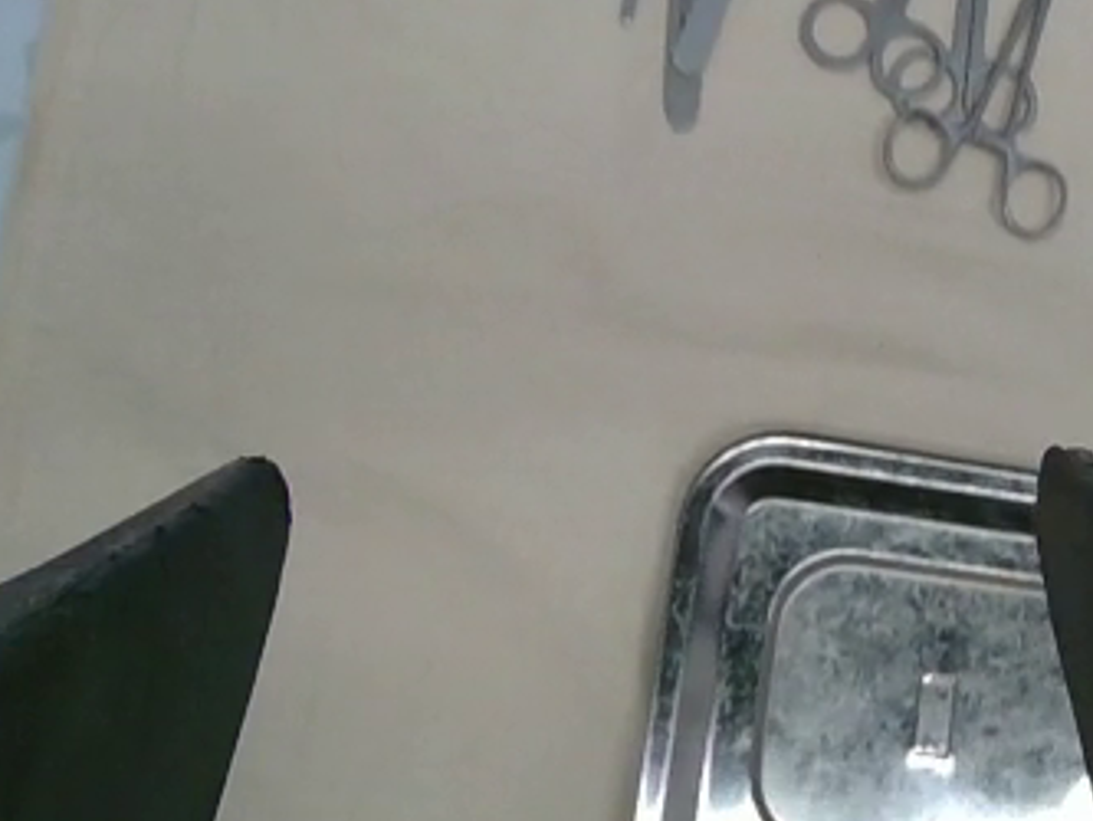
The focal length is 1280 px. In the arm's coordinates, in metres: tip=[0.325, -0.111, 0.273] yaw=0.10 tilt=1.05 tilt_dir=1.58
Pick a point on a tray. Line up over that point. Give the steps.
Tray: pixel (868, 819)
Spot straight below the gripper: (575, 503)
Error right in the image: about 0.093 m
Error up in the image: about -0.097 m
Image right, in the arm's axes = (cos(yaw), sin(yaw)) = (cos(0.10), sin(0.10)) = (0.995, 0.100)
Image up, in the arm's axes = (-sin(yaw), cos(yaw)) = (-0.100, 0.995)
Move = error right * image right + error up * image up = 0.093 * (0.995, 0.100) + (-0.097) * (-0.100, 0.995) = (0.102, -0.087) m
New position = tip + move = (0.325, -0.111) + (0.102, -0.087) = (0.427, -0.198) m
Length of the move = sqrt(0.102^2 + (-0.087)^2) = 0.134 m
Already lined up (within 0.02 m)? 0.134 >= 0.02, so no
